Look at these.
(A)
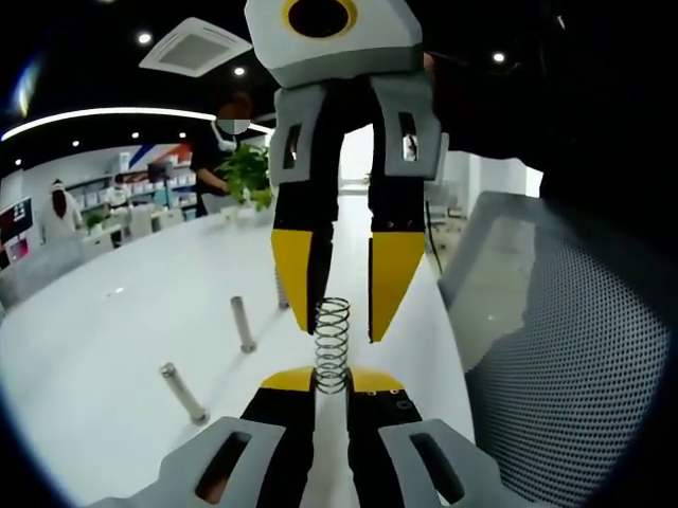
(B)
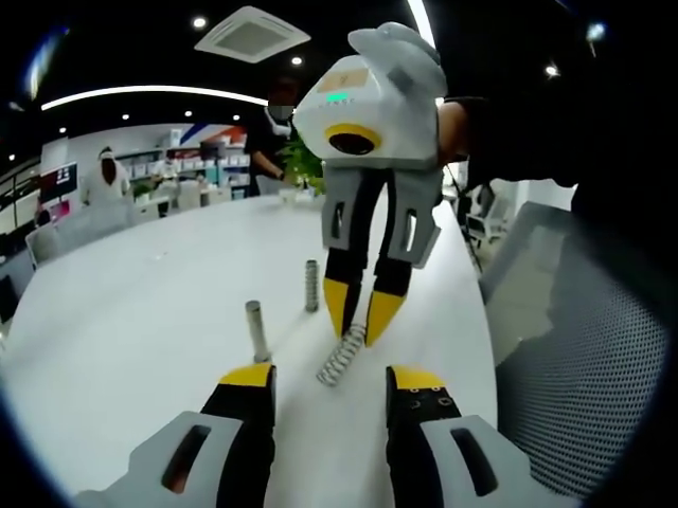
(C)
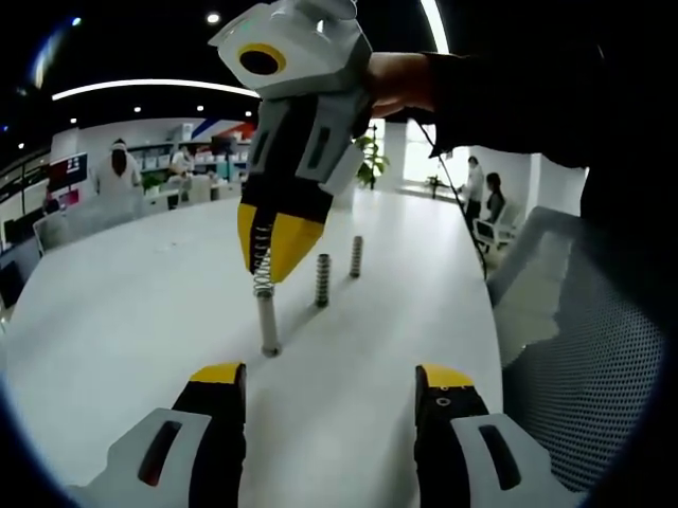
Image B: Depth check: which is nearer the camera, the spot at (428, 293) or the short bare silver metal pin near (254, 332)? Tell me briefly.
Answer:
That's the short bare silver metal pin near (254, 332).
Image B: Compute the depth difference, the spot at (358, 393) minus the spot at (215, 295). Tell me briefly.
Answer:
Close to -0.116 m.
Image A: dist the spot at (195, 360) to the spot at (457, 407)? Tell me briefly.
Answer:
Around 0.242 m.
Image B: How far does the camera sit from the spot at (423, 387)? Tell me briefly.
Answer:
Around 0.084 m.
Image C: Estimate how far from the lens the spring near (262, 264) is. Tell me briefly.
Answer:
Somewhere near 0.149 m.
